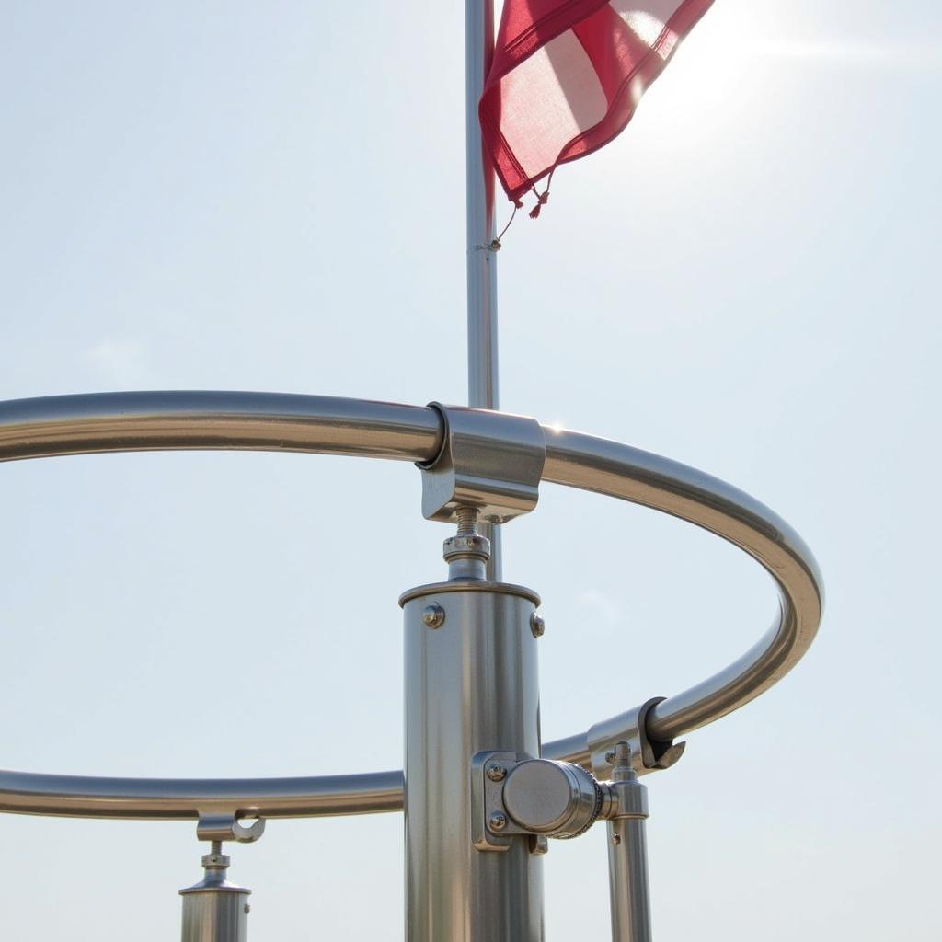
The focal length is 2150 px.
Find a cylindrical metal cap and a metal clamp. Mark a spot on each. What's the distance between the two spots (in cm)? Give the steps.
Cylindrical metal cap: pixel (552, 798), depth ≈ 136.4 cm
Metal clamp: pixel (535, 798), depth ≈ 136.3 cm
Gap in the image plane ≈ 1.1 cm
Depth gap = 136.4 - 136.3 = 0.1 cm
Straight-line distance = √(gap in the image plane² + depth gap²) = √(1.1² + 0.1²) = 1.1 cm
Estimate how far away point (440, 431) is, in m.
1.399
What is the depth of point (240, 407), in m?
1.359
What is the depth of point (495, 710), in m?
1.400
